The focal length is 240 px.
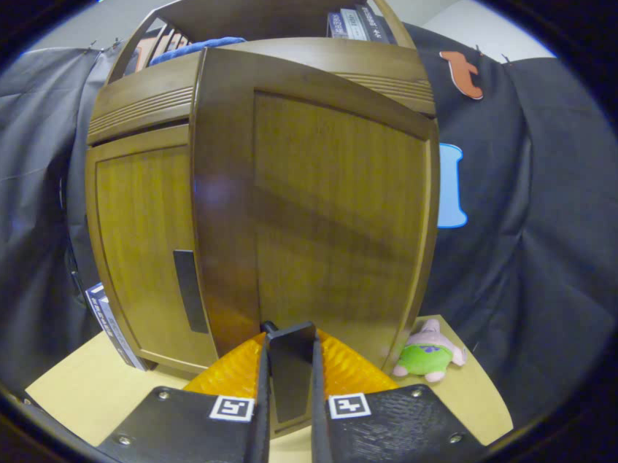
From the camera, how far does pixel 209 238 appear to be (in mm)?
110

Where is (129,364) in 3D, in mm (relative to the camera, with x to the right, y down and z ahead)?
(-358, 309, 295)

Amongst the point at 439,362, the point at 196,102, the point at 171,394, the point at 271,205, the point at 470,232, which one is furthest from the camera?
the point at 470,232

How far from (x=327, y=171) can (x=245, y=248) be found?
7.3cm

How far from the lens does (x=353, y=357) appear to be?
0.339ft

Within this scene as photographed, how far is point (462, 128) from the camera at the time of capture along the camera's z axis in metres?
0.485

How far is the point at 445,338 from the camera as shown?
12.37 inches

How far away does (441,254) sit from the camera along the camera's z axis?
58.9 centimetres

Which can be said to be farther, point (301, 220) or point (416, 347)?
point (416, 347)

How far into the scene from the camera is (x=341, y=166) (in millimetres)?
146

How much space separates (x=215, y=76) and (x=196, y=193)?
7.3 cm

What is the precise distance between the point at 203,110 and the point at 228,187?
4.8 cm

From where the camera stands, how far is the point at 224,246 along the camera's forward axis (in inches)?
4.56

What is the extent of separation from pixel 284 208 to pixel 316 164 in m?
0.036

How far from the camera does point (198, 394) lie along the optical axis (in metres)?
0.059

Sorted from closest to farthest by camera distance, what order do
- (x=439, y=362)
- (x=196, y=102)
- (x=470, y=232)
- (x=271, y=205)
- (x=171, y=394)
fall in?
(x=171, y=394)
(x=196, y=102)
(x=271, y=205)
(x=439, y=362)
(x=470, y=232)

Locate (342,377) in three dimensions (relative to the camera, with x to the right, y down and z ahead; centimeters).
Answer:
(1.7, 7.4, 8.6)

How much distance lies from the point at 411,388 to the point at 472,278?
29.92 inches

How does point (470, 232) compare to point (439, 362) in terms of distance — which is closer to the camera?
point (439, 362)

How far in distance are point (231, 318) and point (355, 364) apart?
0.077m

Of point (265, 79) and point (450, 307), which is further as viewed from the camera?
point (450, 307)

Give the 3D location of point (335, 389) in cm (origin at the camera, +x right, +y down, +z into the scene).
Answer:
(1.3, 7.4, 7.6)

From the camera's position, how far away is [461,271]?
611mm
